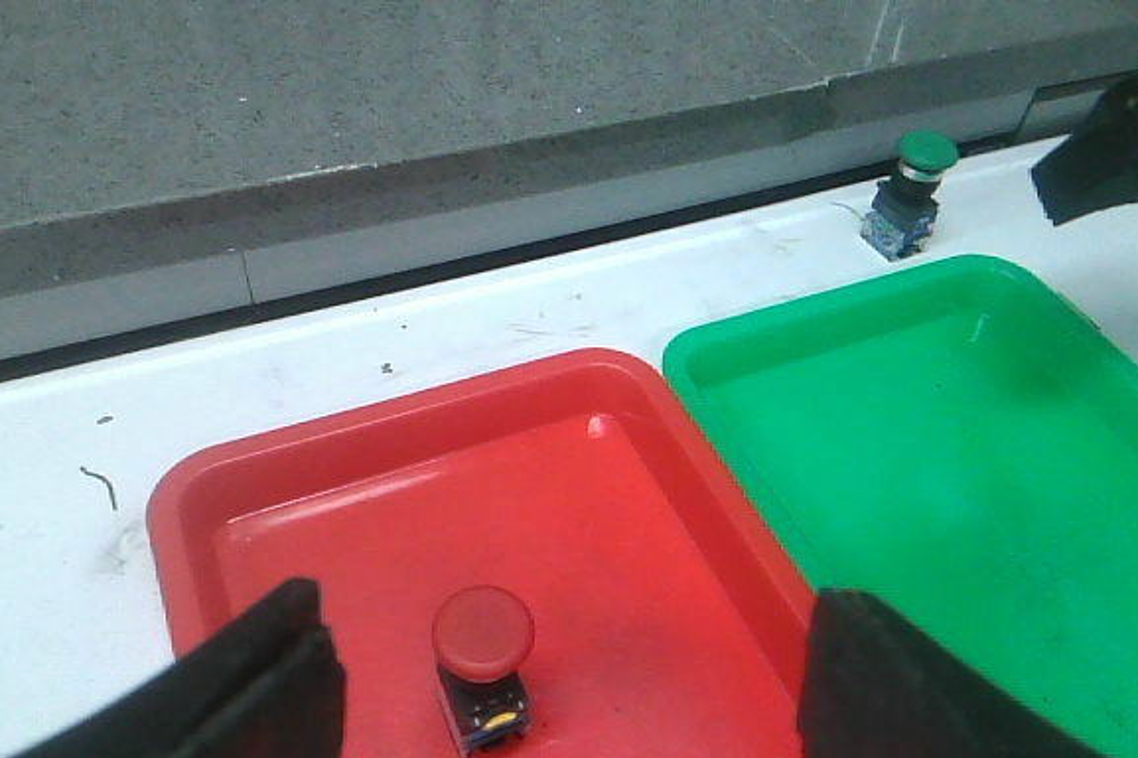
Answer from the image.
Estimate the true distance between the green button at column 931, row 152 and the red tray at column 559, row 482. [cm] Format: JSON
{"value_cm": 32.3}
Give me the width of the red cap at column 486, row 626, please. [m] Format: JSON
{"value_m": 0.036}
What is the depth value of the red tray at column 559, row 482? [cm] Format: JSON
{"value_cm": 50.0}
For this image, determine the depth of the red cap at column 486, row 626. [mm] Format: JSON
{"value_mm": 358}
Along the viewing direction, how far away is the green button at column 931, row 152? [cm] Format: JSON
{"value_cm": 60.8}
